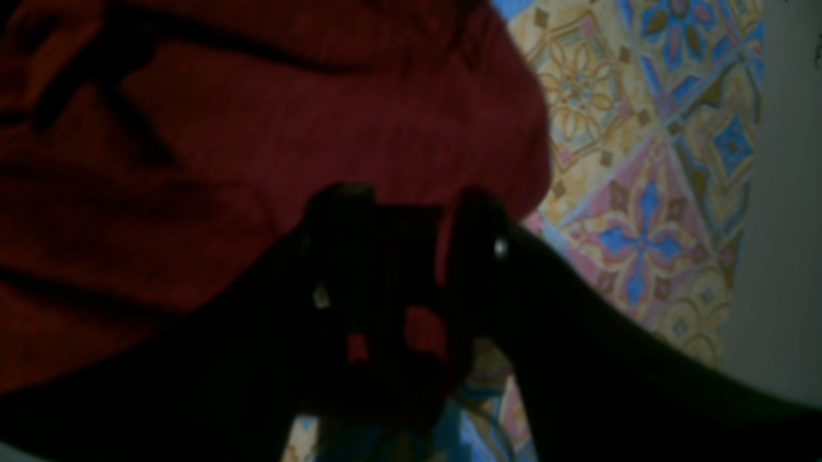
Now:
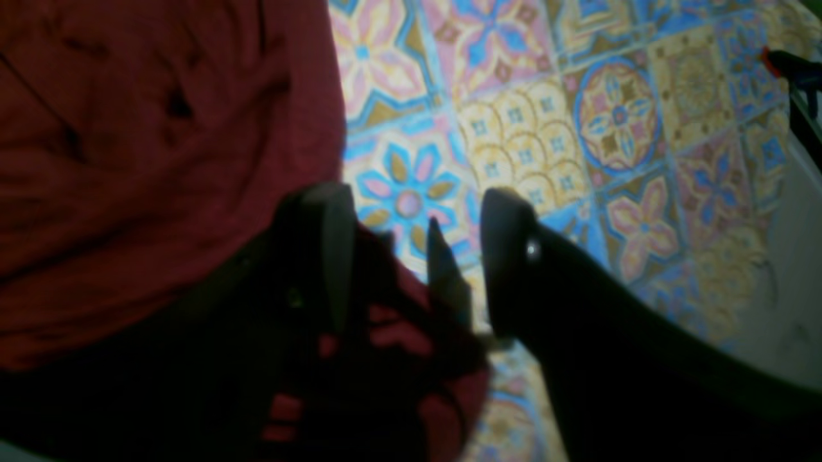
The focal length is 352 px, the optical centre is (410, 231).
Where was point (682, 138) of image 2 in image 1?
out of view
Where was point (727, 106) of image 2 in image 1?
out of view
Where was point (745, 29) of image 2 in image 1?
out of view
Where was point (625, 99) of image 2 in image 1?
out of view
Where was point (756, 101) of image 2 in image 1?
out of view
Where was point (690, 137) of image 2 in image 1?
out of view
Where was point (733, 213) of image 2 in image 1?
out of view
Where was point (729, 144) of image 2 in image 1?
out of view
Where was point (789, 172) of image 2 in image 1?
out of view
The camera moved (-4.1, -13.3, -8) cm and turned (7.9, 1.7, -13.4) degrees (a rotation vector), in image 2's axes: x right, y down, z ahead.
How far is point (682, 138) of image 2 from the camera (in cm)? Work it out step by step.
In image 1: out of view, so can't triangulate
Estimated depth ≈ 28.3 cm
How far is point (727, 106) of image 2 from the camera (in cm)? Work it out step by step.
In image 1: out of view, so can't triangulate
Estimated depth ≈ 30.3 cm
